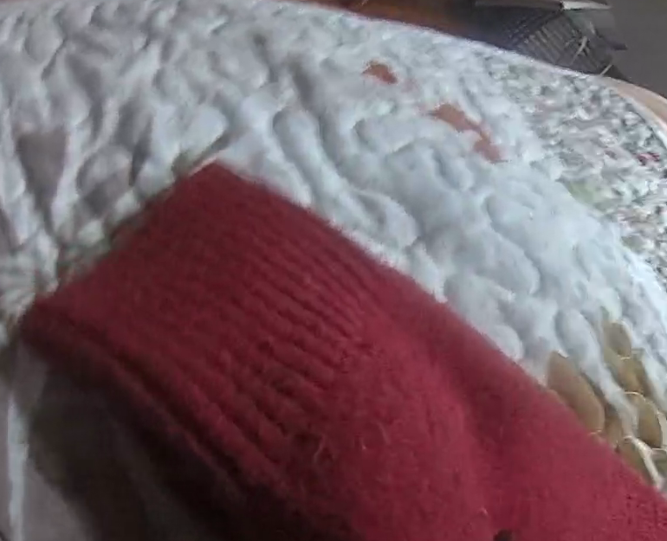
Say the depth of the surface at [477, 432].
A) 0.072 m
B) 0.124 m
C) 0.024 m
D) 0.041 m
Answer: B
How much farther into the scene does the surface at [663, 340] lie than the surface at [212, 316]?
A) 0.094 m
B) 0.056 m
Answer: A
Could you estimate how far the surface at [208, 518] is from the camera?
A) 0.045 m
B) 0.095 m
Answer: B
Distance from camera to the surface at [306, 12]: does it exceed 0.42 m?
A) Yes
B) No
Answer: B
what depth is the surface at [195, 44] at
A) 0.331 m
B) 0.187 m
Answer: B
Find the distance between the surface at [267, 160] and the camera.
A) 0.266 m
B) 0.102 m
C) 0.165 m
Answer: C
